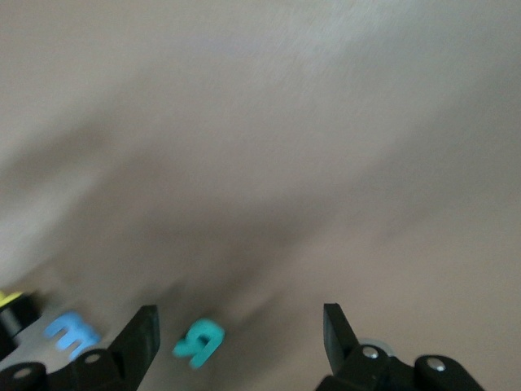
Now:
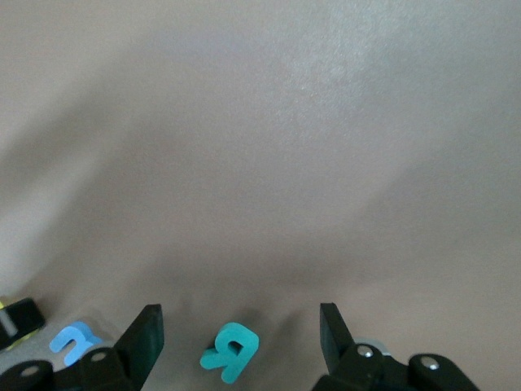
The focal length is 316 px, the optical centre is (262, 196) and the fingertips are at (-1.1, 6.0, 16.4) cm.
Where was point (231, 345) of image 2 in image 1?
[200, 338]
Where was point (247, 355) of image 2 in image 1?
[214, 346]
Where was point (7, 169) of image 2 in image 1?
[8, 180]
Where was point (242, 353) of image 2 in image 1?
[209, 345]
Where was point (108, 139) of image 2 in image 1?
[110, 150]
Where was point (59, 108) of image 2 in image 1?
[62, 124]
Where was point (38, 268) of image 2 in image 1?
[36, 265]
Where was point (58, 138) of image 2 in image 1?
[60, 151]
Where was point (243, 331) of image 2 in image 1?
[212, 328]
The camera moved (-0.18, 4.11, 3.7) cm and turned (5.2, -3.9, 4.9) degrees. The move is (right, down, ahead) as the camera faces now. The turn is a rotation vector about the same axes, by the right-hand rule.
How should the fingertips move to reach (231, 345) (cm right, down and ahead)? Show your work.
In image 1: (200, 338)
Lens distortion: small
Without the rotation = (200, 338) rotated by (-5.2, 3.9, -4.9) degrees = (234, 377)
Disparity in y = 377 − 345 = 32 px
Pixels from centre = 377 − 196 = 181 px
Depth = (focal length × move down − pixels from centre × move ahead) ÷ disparity = (316 × 4.11 − 181 × 3.7) ÷ 32 = (1298.76 − 669.7) ÷ 32 = 629.06 ÷ 32 = 19.7 cm
Right of the camera = (x − centre x) × depth ÷ focal length = (231 − 262) × 19.7 ÷ 316 = -1.9 cm
Down from the camera = (y − centre y) × depth ÷ focal length = (345 − 196) × 19.7 ÷ 316 = 9.3 cm
From the fingertips = (right, down, depth) − fingertips = (-1.9, 9.3, 19.7) − (-1.1, 6.0, 16.4) = (-0.8, 3.3, 3.3) cm
If I closed now, would that point be between the fingertips? no
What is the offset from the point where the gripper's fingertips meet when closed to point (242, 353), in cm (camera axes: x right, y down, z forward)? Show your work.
In image 1: (209, 345)
Lens distortion: small
Without the rotation = (209, 345) rotated by (-5.2, 3.9, -4.9) degrees = (243, 384)
Disparity in y = 384 − 353 = 31 px
Pixels from centre = 384 − 196 = 188 px
Depth = (focal length × move down − pixels from centre × move ahead) ÷ disparity = (316 × 4.11 − 188 × 3.7) ÷ 31 = (1298.76 − 695.6) ÷ 31 = 603.16 ÷ 31 = 19.5 cm
Right of the camera = (x − centre x) × depth ÷ focal length = (242 − 262) × 19.5 ÷ 316 = -1.2 cm
Down from the camera = (y − centre y) × depth ÷ focal length = (353 − 196) × 19.5 ÷ 316 = 9.7 cm
From the fingertips = (right, down, depth) − fingertips = (-1.2, 9.7, 19.5) − (-1.1, 6.0, 16.4) = (-0.1, 3.7, 3.1) cm
If I closed now, would that point be between the fingertips? no
